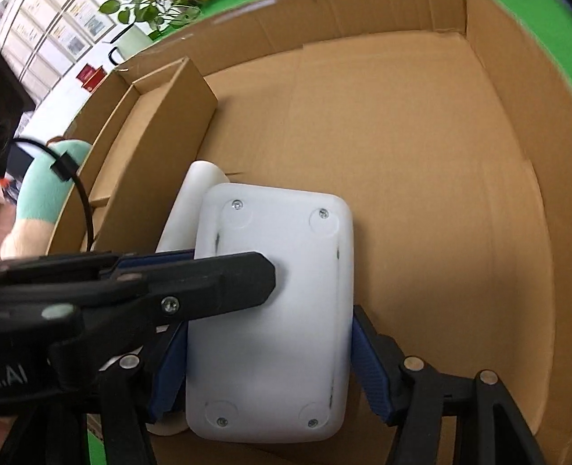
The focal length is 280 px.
In the real scene, the spot at pixel (392, 53) and the spot at pixel (418, 72) are separated by 3.6 cm, point to point.
The image puts the spot at pixel (392, 53) at a depth of 18.6 cm.
Looking through the camera, the spot at pixel (427, 331) is about 10.7 cm away.
For the spot at pixel (444, 210) versus the spot at pixel (226, 304), the deeper object is the spot at pixel (444, 210).
Between the spot at pixel (424, 174) and the spot at pixel (391, 71), the greater distance from the camera belongs to the spot at pixel (391, 71).
